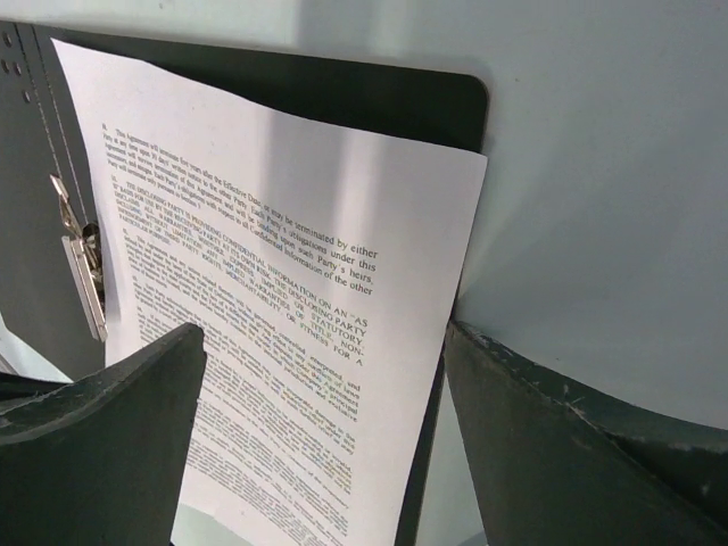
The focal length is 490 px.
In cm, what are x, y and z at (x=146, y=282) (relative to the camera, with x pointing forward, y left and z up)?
(26.2, 12.1, -0.5)

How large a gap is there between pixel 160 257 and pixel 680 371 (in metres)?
0.217

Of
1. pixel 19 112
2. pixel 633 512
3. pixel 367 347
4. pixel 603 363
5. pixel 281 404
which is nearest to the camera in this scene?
pixel 633 512

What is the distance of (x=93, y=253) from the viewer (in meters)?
0.272

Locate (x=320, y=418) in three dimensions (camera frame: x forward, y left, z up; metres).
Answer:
(0.215, 0.020, -0.064)

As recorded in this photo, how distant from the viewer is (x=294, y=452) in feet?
0.795

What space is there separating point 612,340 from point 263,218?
4.72 inches

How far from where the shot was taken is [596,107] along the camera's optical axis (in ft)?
0.347

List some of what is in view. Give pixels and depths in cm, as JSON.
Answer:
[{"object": "sheet", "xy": [294, 331], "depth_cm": 20.0}]

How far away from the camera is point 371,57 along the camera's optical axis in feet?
0.427

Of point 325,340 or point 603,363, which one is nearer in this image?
point 603,363

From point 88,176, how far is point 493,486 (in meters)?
0.249

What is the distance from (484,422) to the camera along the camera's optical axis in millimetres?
116

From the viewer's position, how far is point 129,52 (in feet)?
0.624

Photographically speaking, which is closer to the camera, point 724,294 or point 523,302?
point 724,294

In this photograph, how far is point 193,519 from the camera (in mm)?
377

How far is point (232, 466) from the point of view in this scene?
296 mm

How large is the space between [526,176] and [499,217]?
0.042 feet
